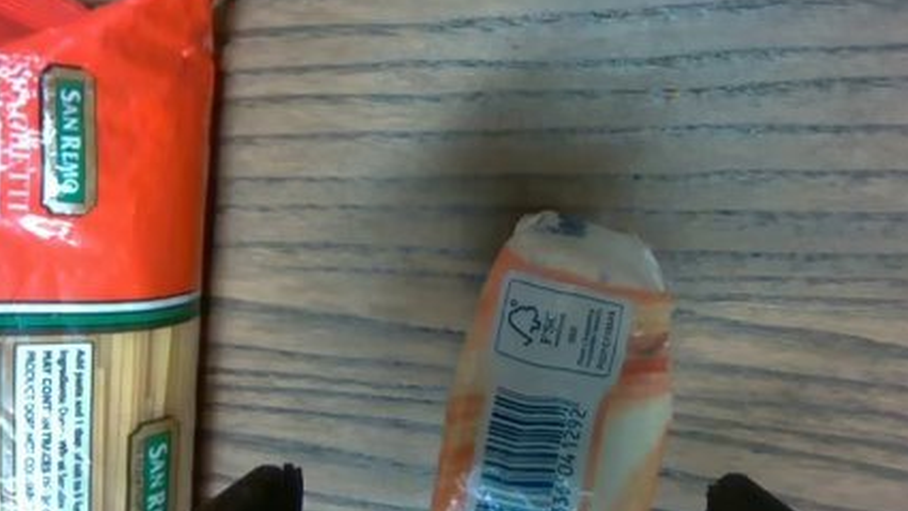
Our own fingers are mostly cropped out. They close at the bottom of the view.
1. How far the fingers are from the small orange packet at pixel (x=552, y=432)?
1.3 cm
